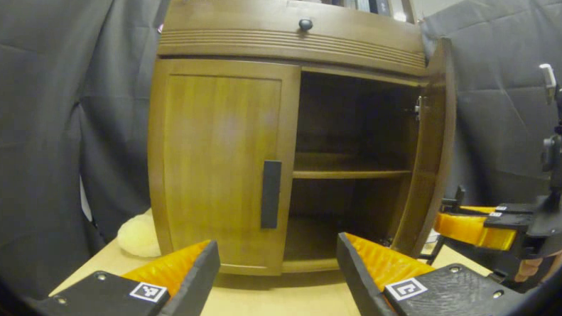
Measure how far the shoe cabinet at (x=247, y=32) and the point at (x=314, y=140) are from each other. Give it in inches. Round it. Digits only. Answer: 23
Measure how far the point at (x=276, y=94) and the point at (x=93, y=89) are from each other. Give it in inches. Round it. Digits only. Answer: 43
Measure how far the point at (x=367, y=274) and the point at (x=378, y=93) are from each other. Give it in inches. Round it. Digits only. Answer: 29
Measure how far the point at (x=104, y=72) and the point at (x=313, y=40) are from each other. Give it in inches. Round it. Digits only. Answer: 43
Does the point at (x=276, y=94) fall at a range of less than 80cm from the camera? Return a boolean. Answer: true
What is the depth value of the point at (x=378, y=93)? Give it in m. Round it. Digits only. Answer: 0.70
